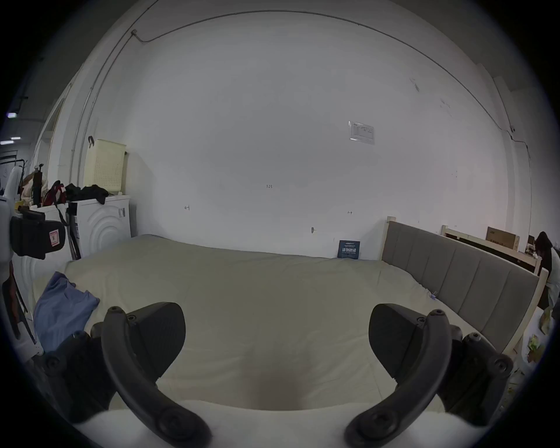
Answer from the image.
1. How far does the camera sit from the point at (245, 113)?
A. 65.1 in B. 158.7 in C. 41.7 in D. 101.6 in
C
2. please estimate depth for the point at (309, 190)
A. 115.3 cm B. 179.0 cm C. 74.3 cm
A
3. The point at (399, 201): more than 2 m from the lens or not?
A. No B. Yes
A
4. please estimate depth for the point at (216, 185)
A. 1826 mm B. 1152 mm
B
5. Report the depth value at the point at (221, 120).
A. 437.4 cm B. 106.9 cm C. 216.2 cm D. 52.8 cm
B
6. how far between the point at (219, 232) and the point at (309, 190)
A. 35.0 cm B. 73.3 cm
B
